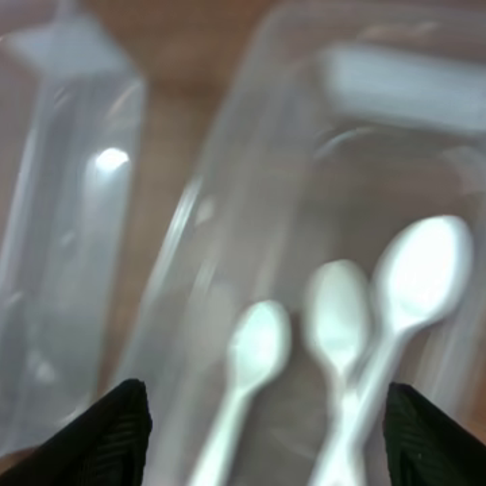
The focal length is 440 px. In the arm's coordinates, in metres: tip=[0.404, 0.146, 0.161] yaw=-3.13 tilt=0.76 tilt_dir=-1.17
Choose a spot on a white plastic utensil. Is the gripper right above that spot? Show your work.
White plastic utensil: pixel (338, 316)
Going straight down, the gripper lands at: (368, 376)
Error right in the picture ≈ -0.015 m
Error up in the picture ≈ 0.033 m
Picture right, in the arm's axes = (cos(yaw), sin(yaw)) = (cos(-3.13), sin(-3.13)) = (-1.000, -0.012)
Picture up, in the arm's axes = (-sin(yaw), cos(yaw)) = (0.012, -1.000)
Move = error right × picture right + error up × picture up = -0.015 × (-1.000, -0.012) + 0.033 × (0.012, -1.000) = (0.015, -0.033) m
Goal = tip + move = (0.404, 0.146) + (0.015, -0.033) = (0.419, 0.113) m
Distance to move = √(0.015² + (-0.033)²) = 0.036 m
Lined up (within 0.02 m)? 0.036 ≥ 0.02, so no
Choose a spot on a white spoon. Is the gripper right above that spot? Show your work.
White spoon: pixel (259, 346)
Going straight down, the gripper lands at: (368, 376)
Error right in the picture ≈ -0.063 m
Error up in the picture ≈ 0.017 m
Picture right, in the arm's axes = (cos(yaw), sin(yaw)) = (cos(-3.13), sin(-3.13)) = (-1.000, -0.012)
Picture up, in the arm's axes = (-sin(yaw), cos(yaw)) = (0.012, -1.000)
Move = error right × picture right + error up × picture up = -0.063 × (-1.000, -0.012) + 0.017 × (0.012, -1.000) = (0.063, -0.016) m
Goal = tip + move = (0.404, 0.146) + (0.063, -0.016) = (0.467, 0.130) m
Distance to move = √(0.063² + (-0.016)²) = 0.065 m
Lined up (within 0.02 m)? 0.065 ≥ 0.02, so no
